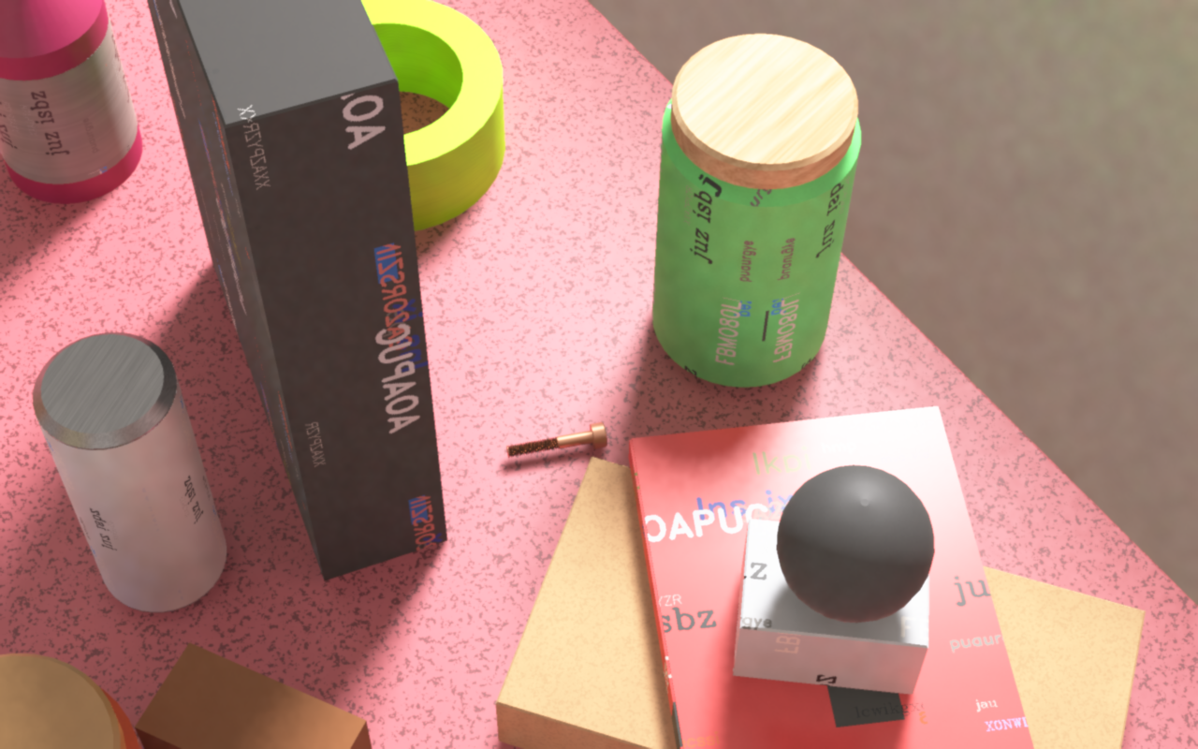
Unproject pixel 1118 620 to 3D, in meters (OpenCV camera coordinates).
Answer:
(0.209, 0.099, 0.764)

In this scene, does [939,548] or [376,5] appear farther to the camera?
[376,5]

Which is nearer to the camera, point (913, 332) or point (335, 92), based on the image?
point (335, 92)

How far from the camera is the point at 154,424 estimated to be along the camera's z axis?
2.300 ft

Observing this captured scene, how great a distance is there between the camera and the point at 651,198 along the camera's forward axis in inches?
36.89

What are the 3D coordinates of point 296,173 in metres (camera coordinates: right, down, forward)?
(-0.097, -0.064, 0.608)

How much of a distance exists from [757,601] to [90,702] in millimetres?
241

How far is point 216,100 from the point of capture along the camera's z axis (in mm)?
586

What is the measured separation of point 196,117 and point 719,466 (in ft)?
0.833

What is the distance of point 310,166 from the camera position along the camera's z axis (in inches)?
23.92

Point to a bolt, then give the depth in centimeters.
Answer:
[562,441], 84.4 centimeters

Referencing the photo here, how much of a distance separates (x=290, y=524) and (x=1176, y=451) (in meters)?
0.580

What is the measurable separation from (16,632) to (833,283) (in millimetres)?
380

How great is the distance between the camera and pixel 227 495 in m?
0.836

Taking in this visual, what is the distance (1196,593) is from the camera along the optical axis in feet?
3.954

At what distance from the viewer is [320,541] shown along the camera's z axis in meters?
0.785

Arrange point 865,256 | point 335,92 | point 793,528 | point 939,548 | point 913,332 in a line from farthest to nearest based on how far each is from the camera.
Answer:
point 865,256, point 913,332, point 939,548, point 793,528, point 335,92

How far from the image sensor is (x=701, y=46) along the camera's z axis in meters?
1.400

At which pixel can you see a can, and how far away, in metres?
(132, 469), 0.710 metres
